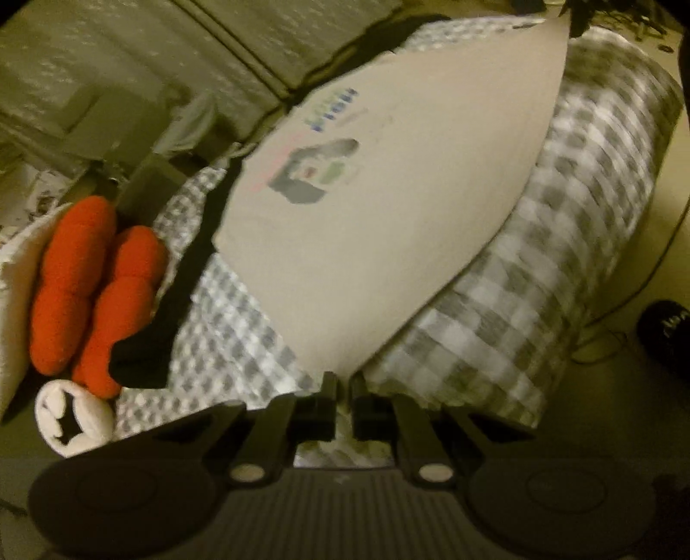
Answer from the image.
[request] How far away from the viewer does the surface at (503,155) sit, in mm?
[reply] 208 mm.
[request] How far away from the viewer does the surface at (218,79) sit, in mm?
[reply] 1409 mm.
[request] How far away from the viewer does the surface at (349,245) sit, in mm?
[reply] 259 mm.
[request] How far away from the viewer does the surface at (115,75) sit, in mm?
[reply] 1086 mm.
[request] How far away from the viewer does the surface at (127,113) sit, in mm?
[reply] 1174 mm.
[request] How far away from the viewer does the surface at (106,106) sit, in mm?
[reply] 1105 mm.
